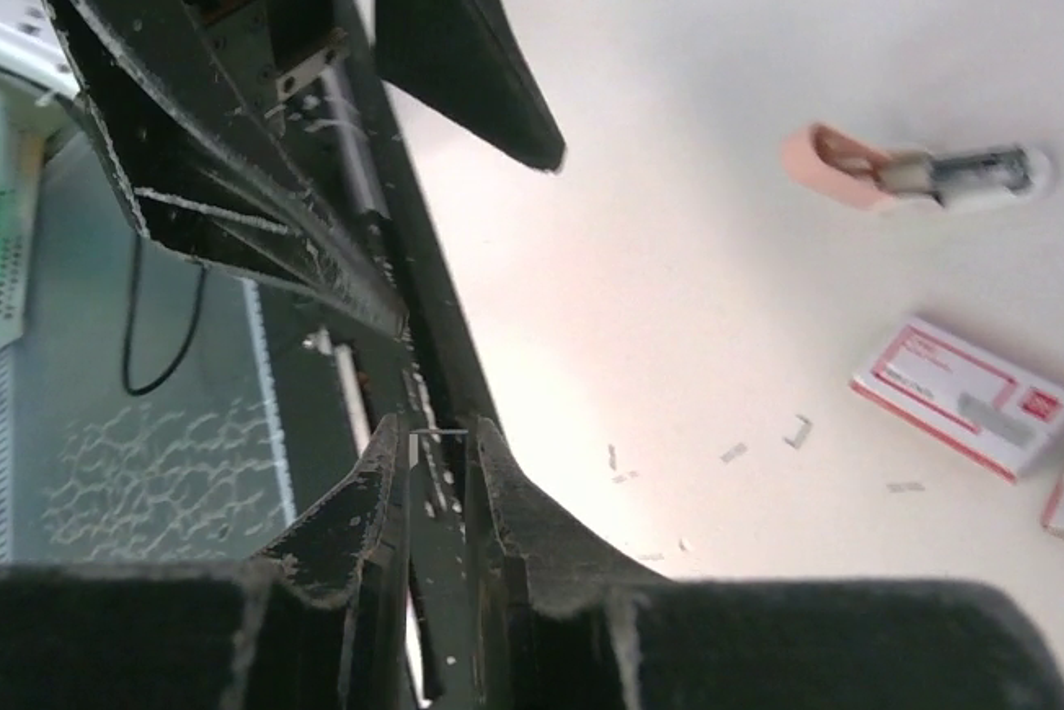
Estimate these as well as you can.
**For a two-finger grasp, how wide is the box at (x=953, y=389), in inches?**
I'd put it at 1.6 in.

**depth of the box at (x=953, y=389)
In inches, please.**
I'd estimate 11.0 in.

